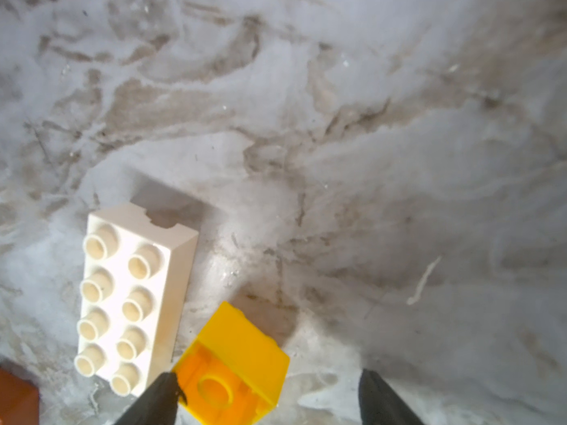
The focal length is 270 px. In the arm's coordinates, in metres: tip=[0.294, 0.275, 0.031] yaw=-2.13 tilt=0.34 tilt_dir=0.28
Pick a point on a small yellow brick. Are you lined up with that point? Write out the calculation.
Small yellow brick: at (240, 354)
Where the gripper would land: (271, 386)
Gap right in the image ≈ -0.011 m
Gap up in the image ≈ 0.011 m
Image right, in the arm's axes = (cos(yaw), sin(yaw)) = (cos(-2.13), sin(-2.13)) = (-0.531, -0.848)
Image up, in the arm's axes = (-sin(yaw), cos(yaw)) = (0.848, -0.531)
Move = gap right × image right + gap up × image up = -0.011 × (-0.531, -0.848) + 0.011 × (0.848, -0.531) = (0.015, 0.003) m
Target = tip + move = (0.294, 0.275) + (0.015, 0.003) = (0.309, 0.278) m
Length of the move = √(0.015² + 0.003²) = 0.015 m
Lined up (within 0.02 m)? 0.015 < 0.02, so yes
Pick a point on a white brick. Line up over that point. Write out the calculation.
White brick: at (130, 300)
Where the gripper would land: (271, 386)
Gap right in the image ≈ -0.046 m
Gap up in the image ≈ 0.029 m
Image right, in the arm's axes = (cos(yaw), sin(yaw)) = (cos(-2.13), sin(-2.13)) = (-0.531, -0.848)
Image up, in the arm's axes = (-sin(yaw), cos(yaw)) = (0.848, -0.531)
Move = gap right × image right + gap up × image up = -0.046 × (-0.531, -0.848) + 0.029 × (0.848, -0.531) = (0.049, 0.024) m
Target = tip + move = (0.294, 0.275) + (0.049, 0.024) = (0.343, 0.299) m
Length of the move = √(0.049² + 0.024²) = 0.055 m
Lined up before moving (within 0.02 m)? 0.055 ≥ 0.02, so no
